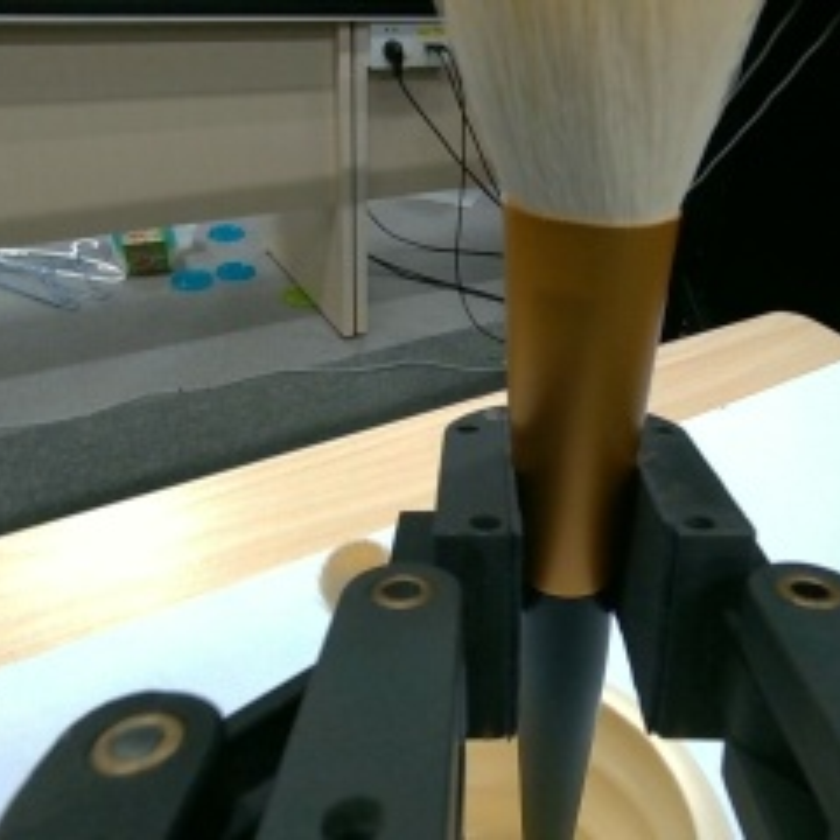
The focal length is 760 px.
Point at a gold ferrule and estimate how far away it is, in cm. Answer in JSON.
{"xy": [586, 271], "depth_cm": 7.6}
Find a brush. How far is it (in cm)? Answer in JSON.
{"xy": [596, 78], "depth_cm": 6.4}
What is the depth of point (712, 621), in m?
0.079
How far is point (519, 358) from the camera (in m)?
0.086
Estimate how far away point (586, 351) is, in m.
0.080
